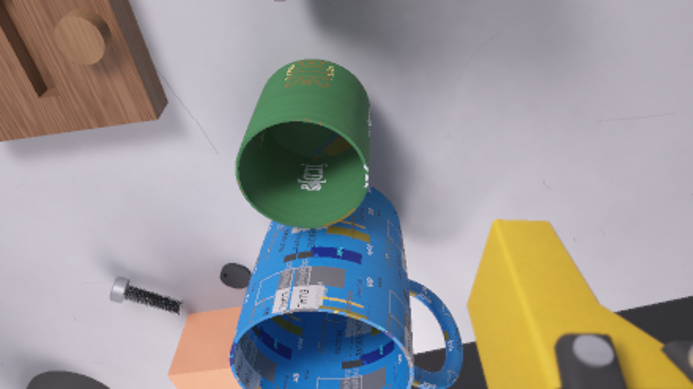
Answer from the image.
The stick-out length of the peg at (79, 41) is 1.0 centimetres.
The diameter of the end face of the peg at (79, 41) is 2.5 centimetres.
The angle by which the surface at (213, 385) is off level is 0 degrees.
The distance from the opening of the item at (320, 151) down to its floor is 6.2 centimetres.
